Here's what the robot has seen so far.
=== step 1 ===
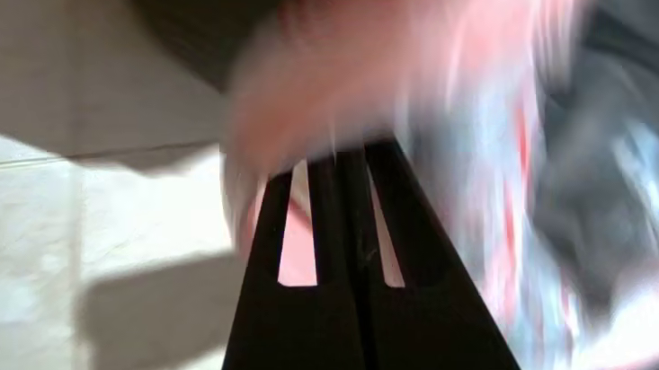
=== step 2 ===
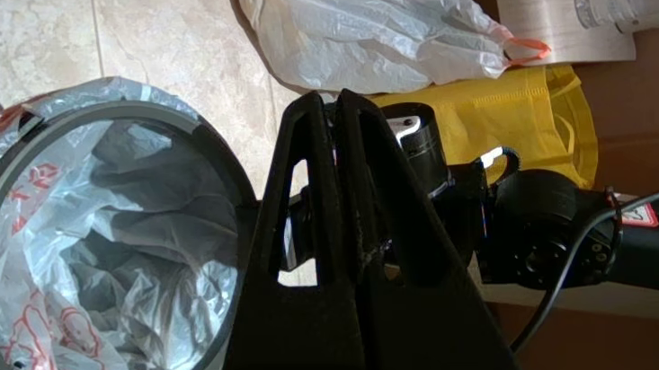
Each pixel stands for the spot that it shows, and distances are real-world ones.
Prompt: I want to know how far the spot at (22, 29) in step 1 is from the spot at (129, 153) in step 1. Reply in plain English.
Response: Around 10.2 centimetres.

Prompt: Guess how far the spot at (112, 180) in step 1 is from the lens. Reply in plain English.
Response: Depth: 36.9 centimetres.

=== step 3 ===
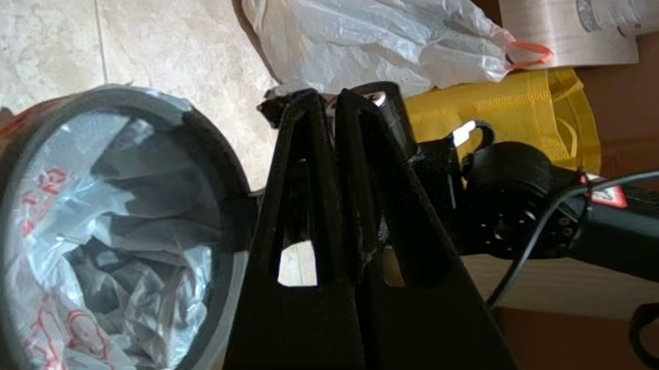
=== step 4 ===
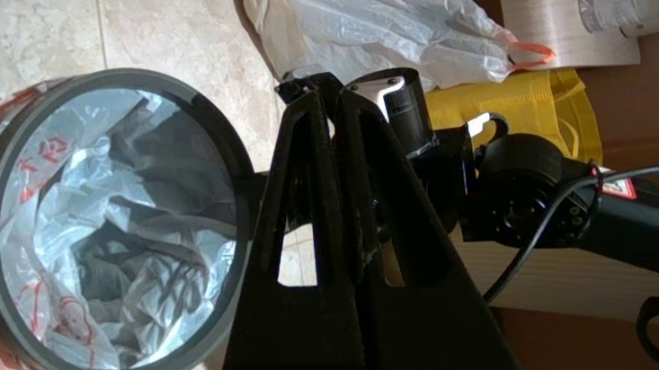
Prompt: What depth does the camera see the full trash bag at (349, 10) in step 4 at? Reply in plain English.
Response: Approximately 87.6 centimetres.

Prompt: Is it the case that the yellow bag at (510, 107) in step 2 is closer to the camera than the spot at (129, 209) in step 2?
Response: No

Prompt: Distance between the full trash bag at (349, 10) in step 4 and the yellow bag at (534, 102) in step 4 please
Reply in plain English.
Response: Around 30.2 centimetres.

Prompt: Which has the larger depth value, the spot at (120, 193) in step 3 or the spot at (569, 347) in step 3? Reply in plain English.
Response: That would be the spot at (569, 347) in step 3.

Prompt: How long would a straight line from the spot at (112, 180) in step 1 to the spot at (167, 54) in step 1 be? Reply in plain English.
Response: Roughly 9.0 centimetres.

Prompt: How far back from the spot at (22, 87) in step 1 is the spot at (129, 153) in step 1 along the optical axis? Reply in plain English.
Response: By about 5.6 centimetres.

